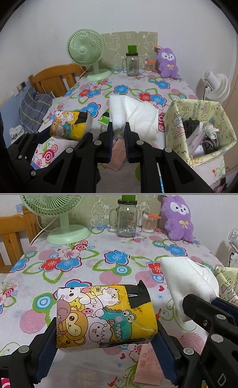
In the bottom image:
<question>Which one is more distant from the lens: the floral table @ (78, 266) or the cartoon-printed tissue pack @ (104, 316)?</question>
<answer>the floral table</answer>
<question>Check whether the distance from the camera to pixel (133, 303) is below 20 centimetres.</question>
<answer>yes</answer>
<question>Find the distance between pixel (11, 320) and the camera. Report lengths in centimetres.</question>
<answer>23.6 centimetres</answer>
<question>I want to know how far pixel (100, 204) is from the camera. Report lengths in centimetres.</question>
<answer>56.2 centimetres</answer>
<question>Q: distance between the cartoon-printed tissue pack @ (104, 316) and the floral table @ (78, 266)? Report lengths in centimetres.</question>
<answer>30.7 centimetres</answer>
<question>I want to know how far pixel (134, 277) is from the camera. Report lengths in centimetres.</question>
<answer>35.6 centimetres</answer>
